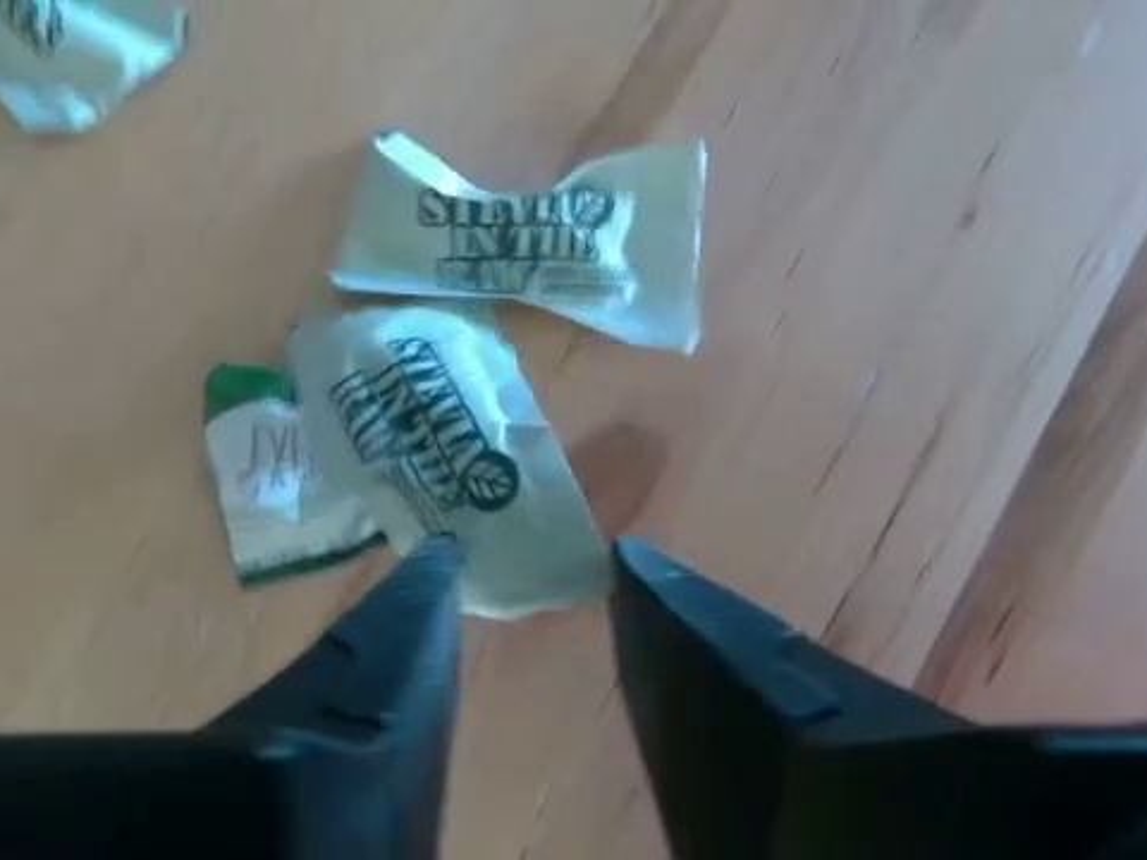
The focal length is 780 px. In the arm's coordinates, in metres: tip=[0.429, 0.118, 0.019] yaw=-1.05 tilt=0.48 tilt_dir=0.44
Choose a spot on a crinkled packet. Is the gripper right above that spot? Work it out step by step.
Crinkled packet: at (445, 455)
Where the gripper would land: (542, 565)
Offset right in the image ≈ -0.014 m
Offset up in the image ≈ 0.016 m
Image right, in the arm's axes = (cos(yaw), sin(yaw)) = (cos(-1.05), sin(-1.05)) = (0.498, -0.867)
Image up, in the arm's axes = (-sin(yaw), cos(yaw)) = (0.867, 0.498)
Move = offset right × image right + offset up × image up = -0.014 × (0.498, -0.867) + 0.016 × (0.867, 0.498) = (0.007, 0.020) m
New position = tip + move = (0.429, 0.118) + (0.007, 0.020) = (0.436, 0.138) m
Length of the move = √(0.007² + 0.020²) = 0.021 m
Lined up (within 0.02 m)? 0.021 ≥ 0.02, so no
